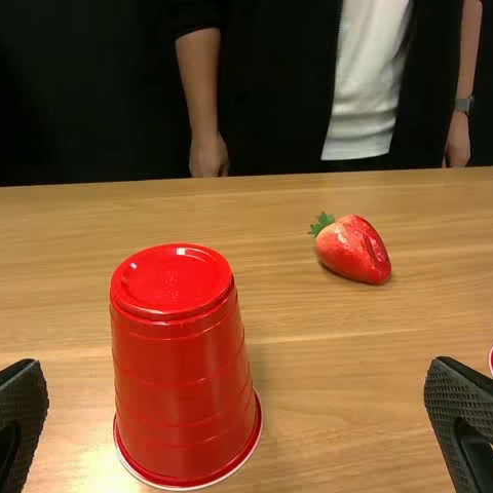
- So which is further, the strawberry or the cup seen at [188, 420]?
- The strawberry.
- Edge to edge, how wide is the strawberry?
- 67 millimeters.
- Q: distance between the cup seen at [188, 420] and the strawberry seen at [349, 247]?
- 230 millimeters.
